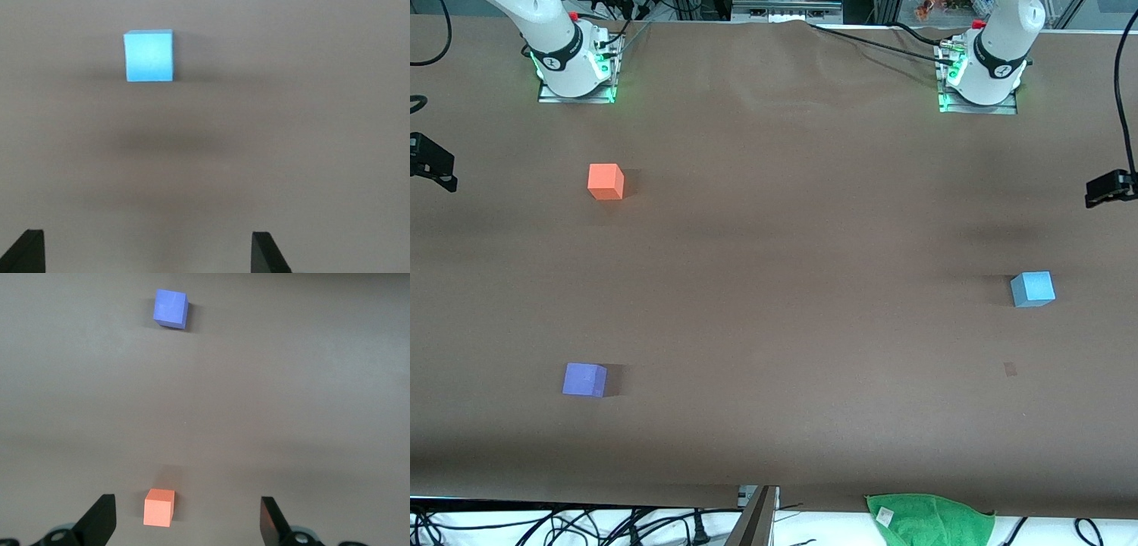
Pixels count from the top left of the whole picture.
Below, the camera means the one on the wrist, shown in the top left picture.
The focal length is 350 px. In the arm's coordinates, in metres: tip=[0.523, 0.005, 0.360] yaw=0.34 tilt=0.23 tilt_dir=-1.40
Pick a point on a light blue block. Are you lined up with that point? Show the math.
Light blue block: pixel (149, 56)
Going straight down, the gripper lands at: (172, 79)
Gap right in the image ≈ -0.030 m
Gap up in the image ≈ 0.030 m
Image right, in the arm's axes = (cos(yaw), sin(yaw)) = (cos(0.34), sin(0.34)) = (0.943, 0.333)
Image up, in the arm's axes = (-sin(yaw), cos(yaw)) = (-0.333, 0.943)
Move = gap right * image right + gap up * image up = -0.030 * (0.943, 0.333) + 0.030 * (-0.333, 0.943) = (-0.038, 0.018) m
New position = tip + move = (0.523, 0.005) + (-0.038, 0.018) = (0.485, 0.023) m
Length of the move = sqrt((-0.038)^2 + 0.018^2) = 0.042 m
Lined up (within 0.02 m)? 0.042 >= 0.02, so no
